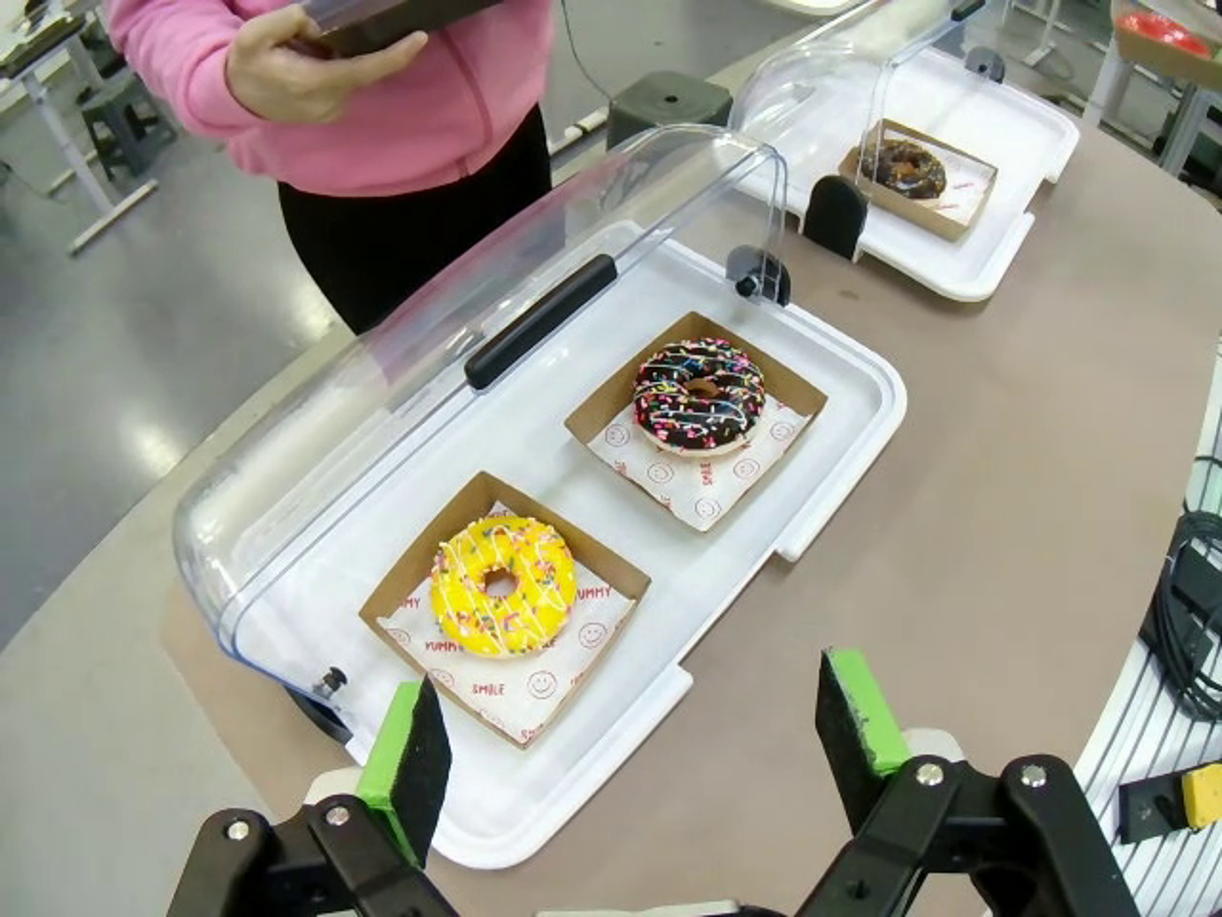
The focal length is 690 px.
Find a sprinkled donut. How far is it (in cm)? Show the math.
Pixel: (697, 400)
Opposite edges: (634, 397), (764, 397)
Size in the image = 764 - 634 = 130 px
Real size ≈ 9.1 cm
Depth = focal length · real size / size in the image = 690 · 9.1 / 130 = 48.3 cm
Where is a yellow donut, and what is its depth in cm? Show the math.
Pixel: (489, 625)
Opposite edges: (432, 586), (575, 586)
Size in the image = 575 - 432 = 143 px
Real size ≈ 9.1 cm
Depth = focal length · real size / size in the image = 690 · 9.1 / 143 = 43.9 cm
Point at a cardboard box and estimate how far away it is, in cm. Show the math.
Pixel: (485, 491)
Opposite edges: (418, 536), (592, 670)
Size in the image = √((592 - 418)² + (670 - 536)²) = 220 px
Real size ≈ 14.3 cm
Depth = focal length · real size / size in the image = 690 · 14.3 / 220 = 44.9 cm
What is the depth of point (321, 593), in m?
0.459
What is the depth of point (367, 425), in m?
0.317
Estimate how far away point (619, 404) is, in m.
0.502
